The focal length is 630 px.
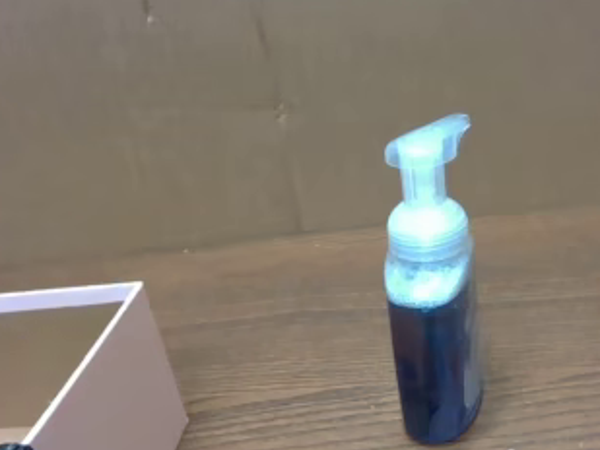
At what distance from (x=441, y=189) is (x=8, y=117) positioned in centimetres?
49.4

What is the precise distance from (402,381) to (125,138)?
41.0cm

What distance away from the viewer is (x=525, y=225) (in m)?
0.583

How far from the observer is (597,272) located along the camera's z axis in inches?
19.00

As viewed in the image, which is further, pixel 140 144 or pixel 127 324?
pixel 140 144

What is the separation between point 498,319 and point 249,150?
0.294m

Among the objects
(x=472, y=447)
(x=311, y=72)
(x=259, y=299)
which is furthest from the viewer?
(x=311, y=72)

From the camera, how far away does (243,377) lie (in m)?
0.441

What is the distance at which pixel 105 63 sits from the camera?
603 mm

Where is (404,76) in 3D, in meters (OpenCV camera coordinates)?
(0.096, -0.134, 0.572)

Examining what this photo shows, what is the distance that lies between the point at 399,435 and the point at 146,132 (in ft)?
1.311

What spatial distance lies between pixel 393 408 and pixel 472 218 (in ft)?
0.948

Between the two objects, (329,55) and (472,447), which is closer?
(472,447)

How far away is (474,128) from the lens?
0.583 metres

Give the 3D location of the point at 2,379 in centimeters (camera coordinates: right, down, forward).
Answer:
(-19.0, 9.9, 40.8)

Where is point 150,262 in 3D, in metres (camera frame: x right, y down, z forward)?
(-0.154, 0.040, 0.661)

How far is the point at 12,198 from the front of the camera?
2.224 ft

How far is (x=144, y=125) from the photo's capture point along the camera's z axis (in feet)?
2.047

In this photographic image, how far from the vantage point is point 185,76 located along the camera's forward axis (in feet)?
1.966

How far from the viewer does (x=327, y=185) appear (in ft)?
2.055

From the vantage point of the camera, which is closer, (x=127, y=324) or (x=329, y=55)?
(x=127, y=324)

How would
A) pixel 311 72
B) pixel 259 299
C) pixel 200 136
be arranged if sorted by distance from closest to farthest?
pixel 259 299 → pixel 311 72 → pixel 200 136

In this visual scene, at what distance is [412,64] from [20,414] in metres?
0.420
